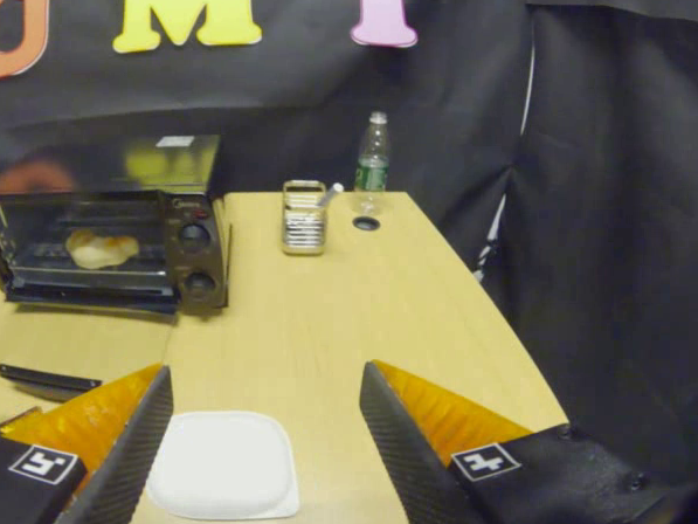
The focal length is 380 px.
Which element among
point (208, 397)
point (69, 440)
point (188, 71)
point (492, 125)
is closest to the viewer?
point (69, 440)

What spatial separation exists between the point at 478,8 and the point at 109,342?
116.5cm

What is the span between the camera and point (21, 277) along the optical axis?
0.367m

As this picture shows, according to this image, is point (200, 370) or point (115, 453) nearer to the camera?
point (115, 453)

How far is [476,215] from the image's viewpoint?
1145 mm

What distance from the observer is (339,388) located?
1.269 ft

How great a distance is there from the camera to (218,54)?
2.261 ft

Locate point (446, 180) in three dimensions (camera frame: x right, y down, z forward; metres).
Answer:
(0.288, -0.254, 1.040)

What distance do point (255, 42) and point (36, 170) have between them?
587 mm

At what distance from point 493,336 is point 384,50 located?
75.3 centimetres

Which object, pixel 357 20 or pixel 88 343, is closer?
pixel 88 343

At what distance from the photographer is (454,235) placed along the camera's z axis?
1.168m

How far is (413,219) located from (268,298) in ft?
1.237

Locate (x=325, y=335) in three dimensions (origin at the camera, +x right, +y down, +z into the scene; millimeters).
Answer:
(-26, 102, 455)

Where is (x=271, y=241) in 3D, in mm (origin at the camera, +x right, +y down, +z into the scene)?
(-129, -39, 622)

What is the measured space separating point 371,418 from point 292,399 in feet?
0.840

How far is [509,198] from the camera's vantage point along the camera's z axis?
1.096 m

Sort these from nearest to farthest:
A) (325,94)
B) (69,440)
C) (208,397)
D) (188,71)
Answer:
(69,440) < (208,397) < (188,71) < (325,94)

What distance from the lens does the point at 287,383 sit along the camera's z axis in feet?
1.256

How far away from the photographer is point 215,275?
42.1 centimetres

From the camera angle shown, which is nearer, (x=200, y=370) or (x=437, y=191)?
(x=200, y=370)

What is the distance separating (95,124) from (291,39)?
53.1 cm

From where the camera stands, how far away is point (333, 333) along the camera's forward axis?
1.506 feet
